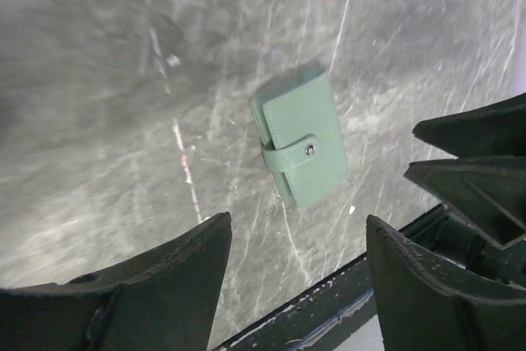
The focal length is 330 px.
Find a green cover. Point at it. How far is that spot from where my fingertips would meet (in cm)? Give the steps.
Where the fingertips would meet: pixel (297, 220), depth: about 14.9 cm
Green cover: pixel (292, 104), depth: about 26.5 cm
Forward = object depth - fingertip depth = 26.5 - 14.9 = 11.6 cm
Right of the fingertips: about -0.9 cm
Down from the fingertips: about -8.1 cm
Straight-line distance = sqrt(forward^2 + right^2 + down^2) = sqrt(11.6^2 + (-0.9)^2 + (-8.1)^2) = 14.2 cm
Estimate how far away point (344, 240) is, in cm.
38.9
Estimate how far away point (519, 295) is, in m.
0.059
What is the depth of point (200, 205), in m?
0.257
